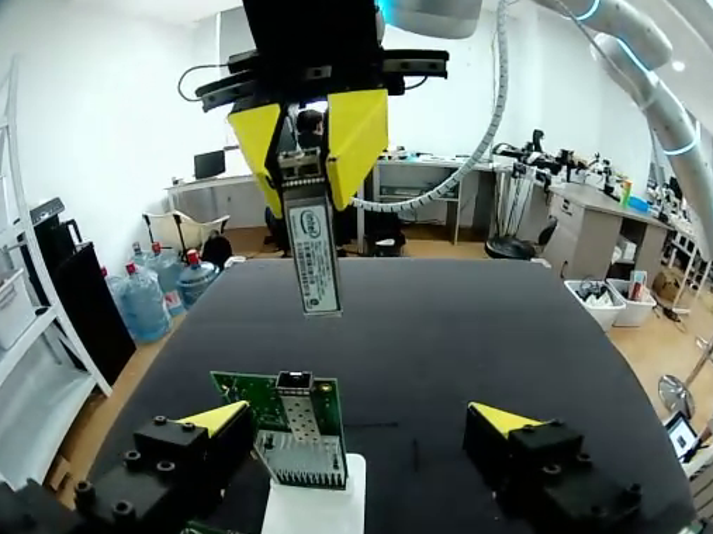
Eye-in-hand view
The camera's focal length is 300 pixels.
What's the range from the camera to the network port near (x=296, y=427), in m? Roughly 0.137 m.
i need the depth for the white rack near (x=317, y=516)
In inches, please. Roughly 6.6 in.
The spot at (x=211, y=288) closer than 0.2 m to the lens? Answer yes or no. No.
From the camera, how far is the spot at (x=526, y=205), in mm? Roughly 1979 mm.
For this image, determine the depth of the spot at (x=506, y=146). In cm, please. Roughly 204.9 cm.
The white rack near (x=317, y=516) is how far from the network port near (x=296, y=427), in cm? Roughly 11.1 cm.
